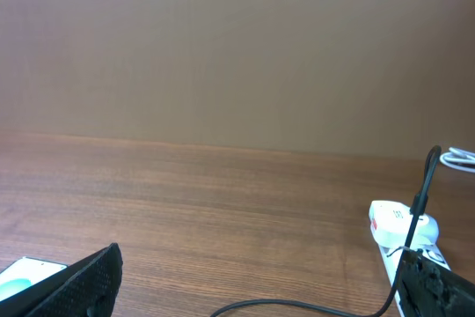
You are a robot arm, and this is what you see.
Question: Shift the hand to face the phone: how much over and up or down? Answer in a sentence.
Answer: Adjust 25.6 centimeters to the left and 17.1 centimeters down.

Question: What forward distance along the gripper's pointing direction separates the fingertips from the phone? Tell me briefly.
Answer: Looks like 15.9 centimeters.

